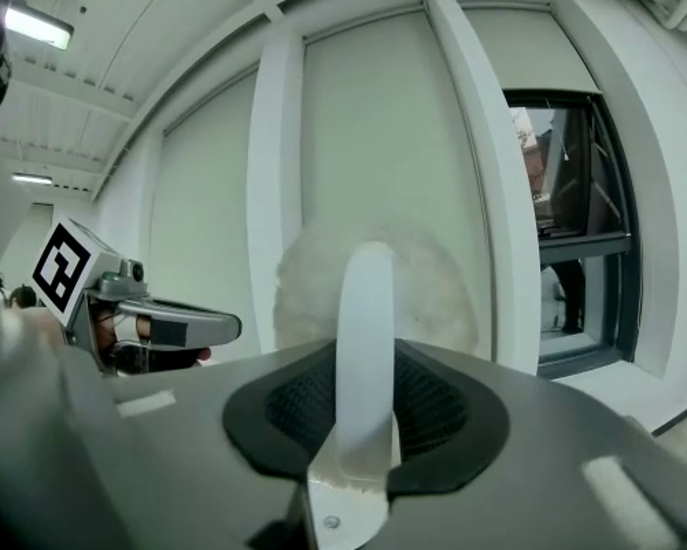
Question: Checking: how far is the spot at pixel x=346, y=331 from the spot at pixel x=217, y=299?
a. 13.090 m
b. 1.419 m
c. 6.241 m
d. 2.975 m
Answer: b

Question: Checking: how far is the spot at pixel x=259, y=265 from the spot at pixel x=302, y=122?
a. 1.077 m
b. 0.380 m
c. 0.761 m
d. 0.538 m
Answer: c

Question: Checking: how far is the spot at pixel x=225, y=296 from the spot at pixel x=406, y=66?
a. 2.509 m
b. 3.894 m
c. 1.617 m
d. 1.042 m
Answer: c

